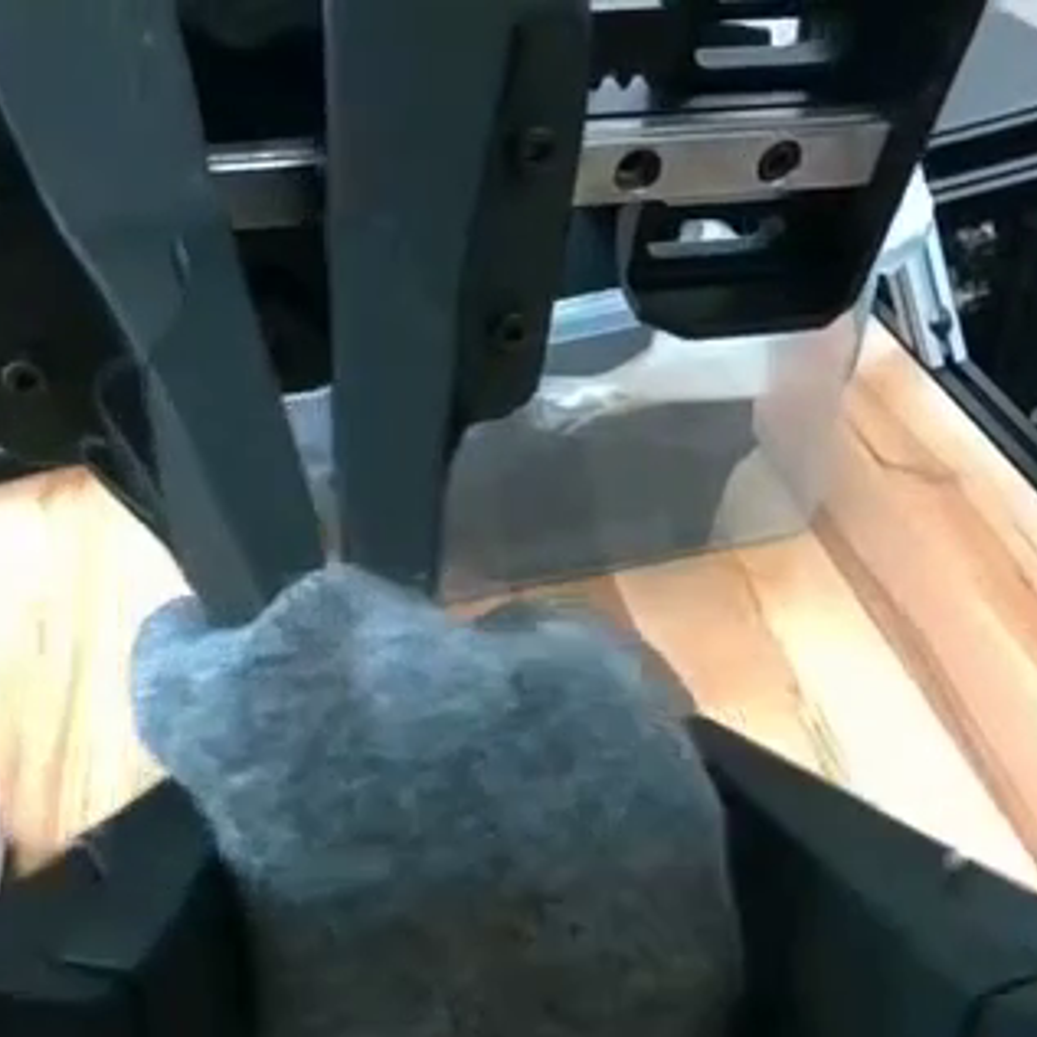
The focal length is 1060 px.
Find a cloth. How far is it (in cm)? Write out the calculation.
Location: (439, 773)
Edges: (243, 899), (724, 852)
Size in pixels = √((724 - 243)² + (899 - 852)²) = 483 px
Physical size ≈ 3.7 cm
Depth = focal length · physical size / size in pixels = 1060 · 3.7 / 483 = 8.1 cm
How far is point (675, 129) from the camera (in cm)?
14.3
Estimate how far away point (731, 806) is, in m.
0.087
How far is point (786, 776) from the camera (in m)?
0.090
